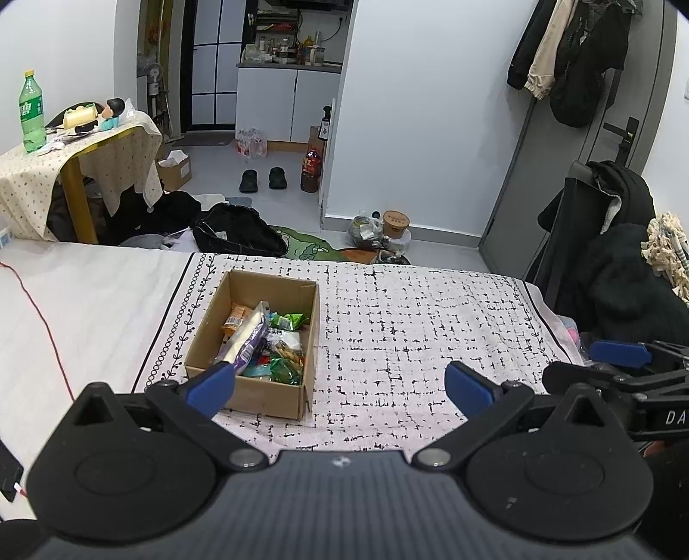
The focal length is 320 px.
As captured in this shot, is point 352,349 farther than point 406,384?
Yes

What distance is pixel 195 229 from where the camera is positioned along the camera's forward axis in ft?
3.838

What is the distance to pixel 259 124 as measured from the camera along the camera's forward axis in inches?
93.47

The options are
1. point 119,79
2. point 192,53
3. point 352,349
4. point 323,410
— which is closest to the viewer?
point 323,410

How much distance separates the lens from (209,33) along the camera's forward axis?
83.64 inches

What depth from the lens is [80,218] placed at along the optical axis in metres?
0.785

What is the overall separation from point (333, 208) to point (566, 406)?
5.311 feet

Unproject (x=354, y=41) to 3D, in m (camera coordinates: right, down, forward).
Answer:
(0.060, -1.039, 1.061)

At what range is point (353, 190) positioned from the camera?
1558 millimetres

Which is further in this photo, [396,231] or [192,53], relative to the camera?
[192,53]

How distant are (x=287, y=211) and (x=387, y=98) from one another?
83.8cm

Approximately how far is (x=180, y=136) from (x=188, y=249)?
2.279 metres

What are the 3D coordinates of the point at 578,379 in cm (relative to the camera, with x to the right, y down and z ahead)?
(12.7, 4.9, 13.0)

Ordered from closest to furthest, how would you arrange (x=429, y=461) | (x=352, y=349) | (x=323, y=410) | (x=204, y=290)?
1. (x=429, y=461)
2. (x=323, y=410)
3. (x=352, y=349)
4. (x=204, y=290)

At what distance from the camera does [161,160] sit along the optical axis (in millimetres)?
1733

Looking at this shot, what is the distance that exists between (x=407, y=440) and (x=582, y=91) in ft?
4.254

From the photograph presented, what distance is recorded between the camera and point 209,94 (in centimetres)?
256.0

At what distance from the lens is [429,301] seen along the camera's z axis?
641 mm

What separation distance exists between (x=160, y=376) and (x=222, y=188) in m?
1.743

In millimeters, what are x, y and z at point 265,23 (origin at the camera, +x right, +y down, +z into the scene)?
(-678, -2376, 2093)

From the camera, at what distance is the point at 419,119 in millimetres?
1310

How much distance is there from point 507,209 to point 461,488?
1736 millimetres

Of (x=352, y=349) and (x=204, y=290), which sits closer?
(x=352, y=349)
